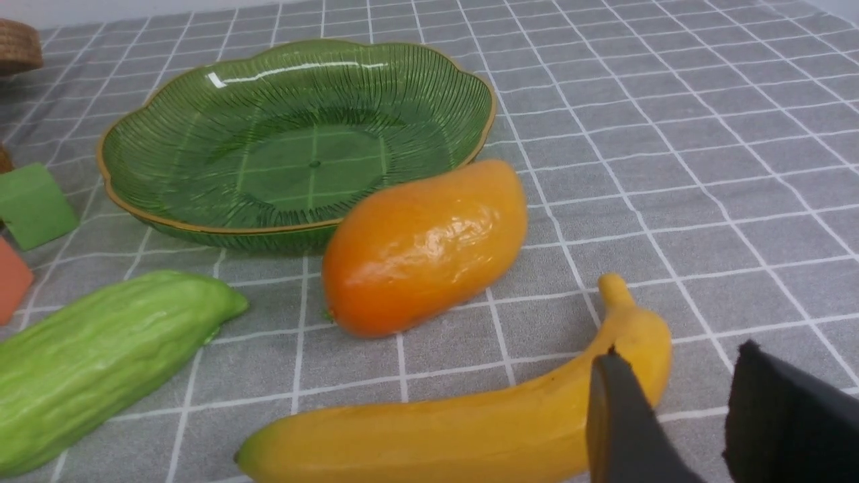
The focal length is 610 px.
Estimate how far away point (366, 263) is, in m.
0.261
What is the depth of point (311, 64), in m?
0.468
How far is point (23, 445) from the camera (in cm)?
22.6
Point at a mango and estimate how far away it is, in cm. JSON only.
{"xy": [426, 245], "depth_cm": 26.8}
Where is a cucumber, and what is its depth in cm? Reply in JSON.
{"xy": [100, 362], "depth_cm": 24.5}
